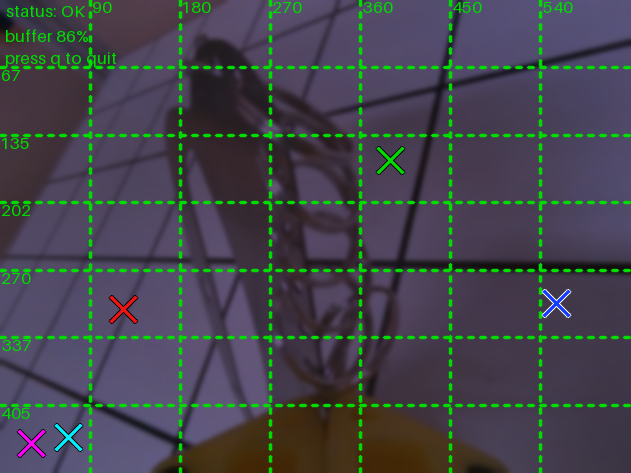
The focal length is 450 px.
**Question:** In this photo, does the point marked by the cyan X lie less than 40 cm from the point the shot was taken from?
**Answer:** yes

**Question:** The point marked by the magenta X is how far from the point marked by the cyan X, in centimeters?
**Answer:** 4.5

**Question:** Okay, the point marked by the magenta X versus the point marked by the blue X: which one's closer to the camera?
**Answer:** point marked by the blue X

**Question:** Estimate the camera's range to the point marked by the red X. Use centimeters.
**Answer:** 30.8

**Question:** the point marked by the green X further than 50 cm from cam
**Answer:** no

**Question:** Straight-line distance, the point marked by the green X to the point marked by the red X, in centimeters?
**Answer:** 20.7

